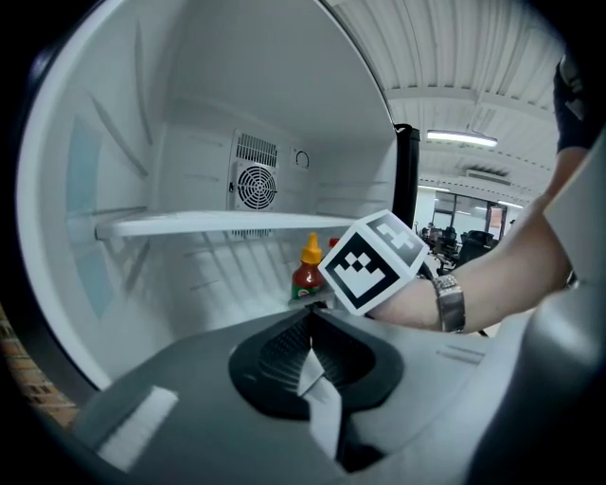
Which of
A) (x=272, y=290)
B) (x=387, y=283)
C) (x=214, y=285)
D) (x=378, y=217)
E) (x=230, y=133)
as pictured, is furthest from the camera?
(x=272, y=290)

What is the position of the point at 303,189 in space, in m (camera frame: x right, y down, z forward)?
(-0.008, -0.128, 0.350)

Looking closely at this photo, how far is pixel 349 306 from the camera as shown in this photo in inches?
4.89

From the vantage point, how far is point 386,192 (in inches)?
10.45

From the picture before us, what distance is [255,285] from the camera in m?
0.300

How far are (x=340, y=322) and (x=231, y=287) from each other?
0.250m

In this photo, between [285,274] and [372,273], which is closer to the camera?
[372,273]

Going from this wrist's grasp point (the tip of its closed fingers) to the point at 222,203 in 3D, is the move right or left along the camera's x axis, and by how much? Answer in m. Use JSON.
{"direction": "left", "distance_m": 0.148}

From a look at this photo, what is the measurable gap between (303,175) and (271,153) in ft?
0.339

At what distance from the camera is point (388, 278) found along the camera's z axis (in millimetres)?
102

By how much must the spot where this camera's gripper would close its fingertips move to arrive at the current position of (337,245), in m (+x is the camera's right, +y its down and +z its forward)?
(0.020, -0.048, 0.020)

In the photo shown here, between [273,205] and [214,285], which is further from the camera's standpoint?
[273,205]

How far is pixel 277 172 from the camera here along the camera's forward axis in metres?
0.283

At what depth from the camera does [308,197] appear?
0.367m

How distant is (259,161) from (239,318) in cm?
31.6

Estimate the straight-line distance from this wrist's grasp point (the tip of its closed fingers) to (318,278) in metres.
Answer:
0.114

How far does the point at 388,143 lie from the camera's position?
24.2 cm

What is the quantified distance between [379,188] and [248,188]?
259mm

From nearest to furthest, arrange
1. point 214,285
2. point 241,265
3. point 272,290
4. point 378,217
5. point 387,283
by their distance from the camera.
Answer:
1. point 387,283
2. point 378,217
3. point 214,285
4. point 241,265
5. point 272,290

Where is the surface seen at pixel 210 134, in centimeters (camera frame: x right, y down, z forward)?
(-15.1, -16.7, 16.9)

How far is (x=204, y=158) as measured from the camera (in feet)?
0.571

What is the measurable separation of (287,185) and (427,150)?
3.827 meters

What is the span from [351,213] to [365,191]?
0.188 ft

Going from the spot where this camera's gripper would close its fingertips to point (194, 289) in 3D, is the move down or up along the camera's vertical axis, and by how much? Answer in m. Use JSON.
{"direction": "down", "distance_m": 0.032}

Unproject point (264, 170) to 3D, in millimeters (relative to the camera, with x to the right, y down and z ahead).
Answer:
(-80, -132, 252)

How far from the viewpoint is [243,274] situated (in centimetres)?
27.5

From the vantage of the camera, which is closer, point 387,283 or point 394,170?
point 387,283
